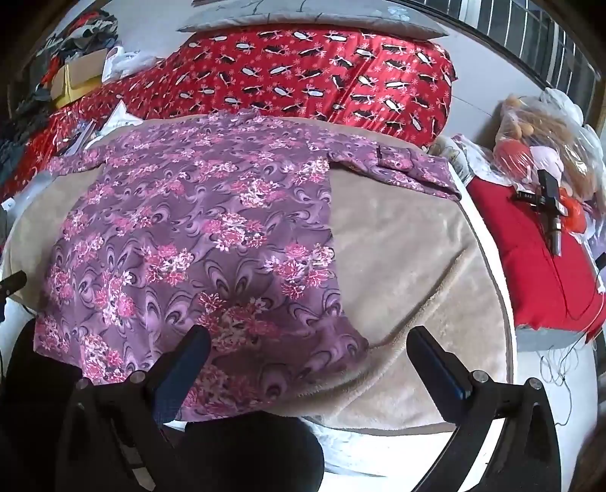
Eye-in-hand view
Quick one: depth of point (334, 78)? I'd say 48.8 centimetres.
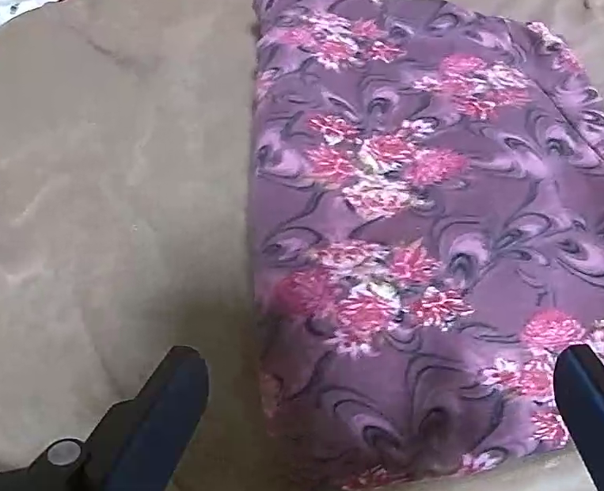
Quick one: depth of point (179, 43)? I'd say 38.2 centimetres.
